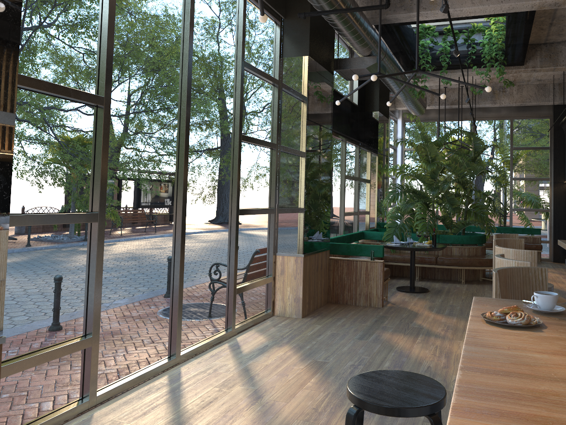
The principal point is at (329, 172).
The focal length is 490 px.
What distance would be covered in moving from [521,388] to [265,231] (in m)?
5.08

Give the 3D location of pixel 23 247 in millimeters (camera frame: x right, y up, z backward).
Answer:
(-1833, -442, -2937)

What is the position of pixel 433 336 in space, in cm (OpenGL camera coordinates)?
(114, -179, -536)

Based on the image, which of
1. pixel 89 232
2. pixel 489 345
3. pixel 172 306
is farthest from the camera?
pixel 172 306

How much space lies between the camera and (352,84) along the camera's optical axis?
9.46 metres

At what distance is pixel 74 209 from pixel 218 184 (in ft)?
5.95

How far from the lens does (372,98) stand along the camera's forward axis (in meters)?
10.0

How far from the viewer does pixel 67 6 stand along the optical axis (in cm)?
322

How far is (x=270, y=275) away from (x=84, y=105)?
3402 millimetres

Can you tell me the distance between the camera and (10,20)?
93.7 inches

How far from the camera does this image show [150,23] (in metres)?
4.00

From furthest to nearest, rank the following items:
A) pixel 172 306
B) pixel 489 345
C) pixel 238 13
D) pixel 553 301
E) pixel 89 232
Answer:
pixel 238 13 > pixel 172 306 > pixel 89 232 > pixel 553 301 > pixel 489 345

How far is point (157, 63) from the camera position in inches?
161

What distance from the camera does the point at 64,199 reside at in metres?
3.22

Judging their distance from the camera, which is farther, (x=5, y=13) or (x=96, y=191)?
(x=96, y=191)

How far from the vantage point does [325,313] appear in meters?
6.33

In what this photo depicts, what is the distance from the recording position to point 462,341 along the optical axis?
520cm

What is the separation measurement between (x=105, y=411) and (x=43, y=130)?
1.92 meters

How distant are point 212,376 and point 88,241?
1.52 meters

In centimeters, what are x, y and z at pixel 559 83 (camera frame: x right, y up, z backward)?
(565, 219, -1206)

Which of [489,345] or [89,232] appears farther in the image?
[89,232]

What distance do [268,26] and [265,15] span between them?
3043mm

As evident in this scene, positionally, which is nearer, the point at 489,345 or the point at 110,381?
the point at 489,345
